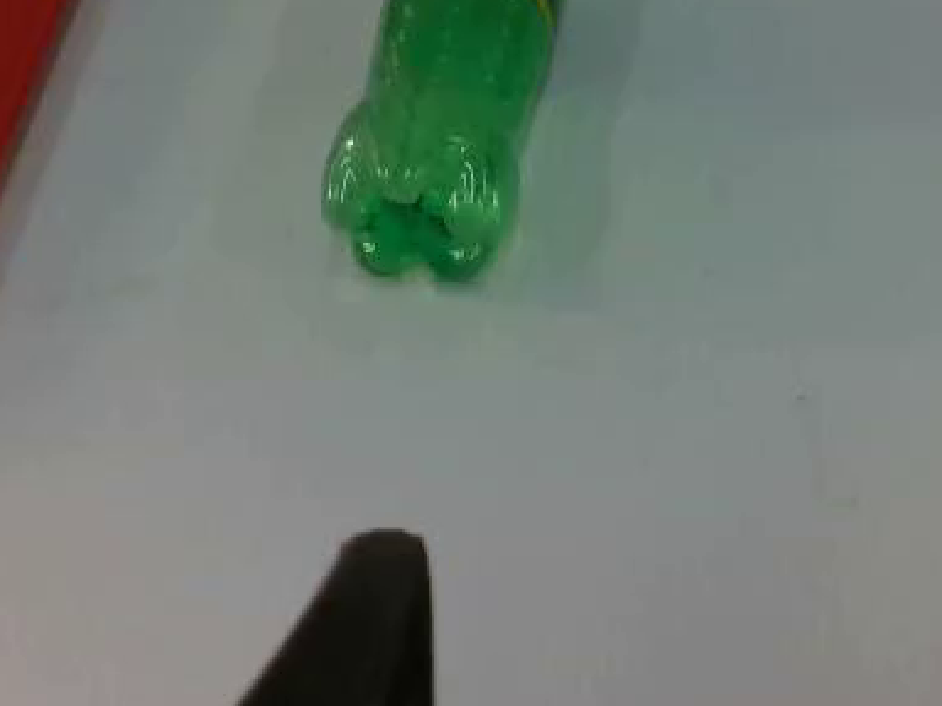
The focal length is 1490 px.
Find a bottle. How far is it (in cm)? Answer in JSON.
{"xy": [425, 160], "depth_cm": 46.4}
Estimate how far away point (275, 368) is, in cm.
47.7
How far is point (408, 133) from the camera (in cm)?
47.0
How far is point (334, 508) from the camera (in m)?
0.444
